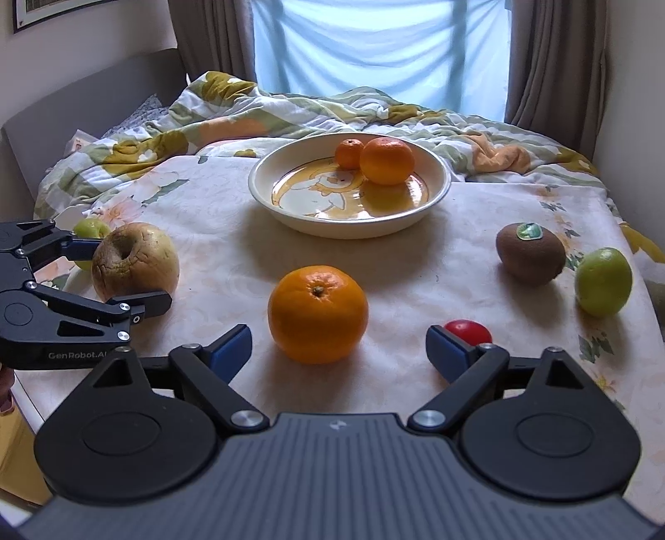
If the arm picks up the orange near (317, 308) and sets it down on the green apple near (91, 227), is its sideways motion in the image rightward?
=> no
If some code reports x(the orange near (317, 308)) < x(the green apple) for this photo, which way across the image, left or right, does its x-axis run?
=> left
With depth measured from the camera, does `depth(the green apple) > depth(the orange near (317, 308))` hold?
=> yes
